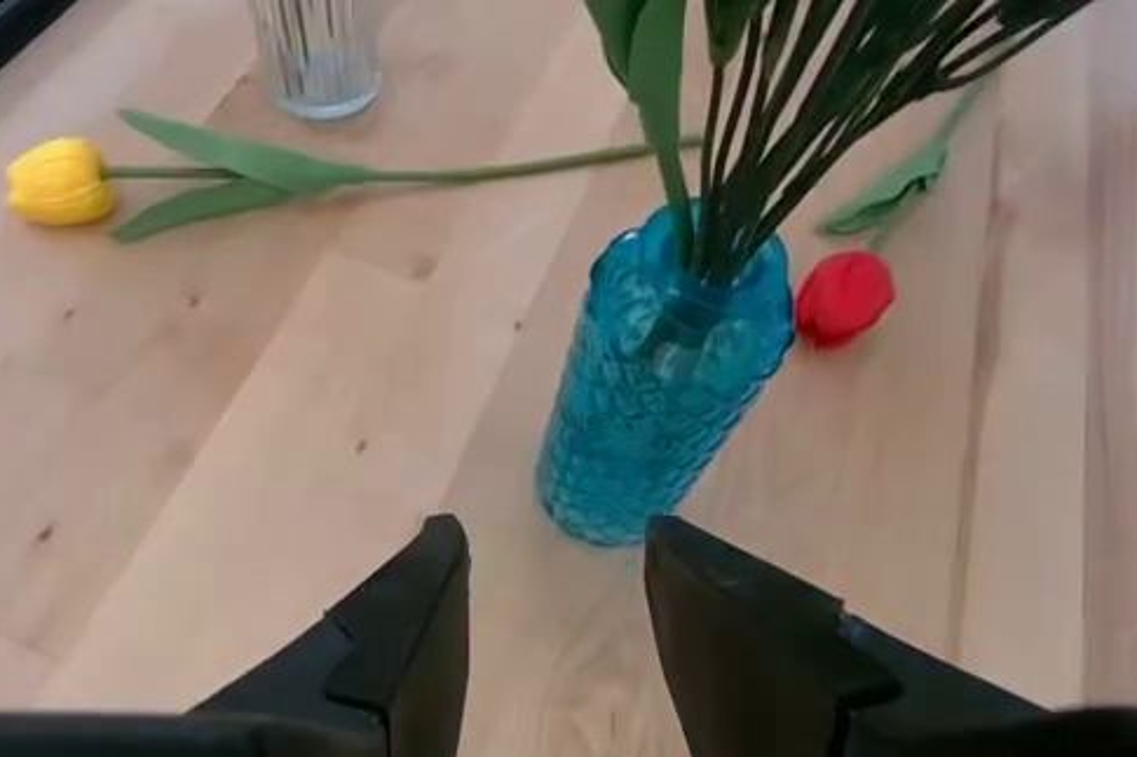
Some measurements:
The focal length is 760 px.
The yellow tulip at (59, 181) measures 44 millimetres across.
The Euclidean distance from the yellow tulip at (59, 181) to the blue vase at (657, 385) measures 279 millimetres.
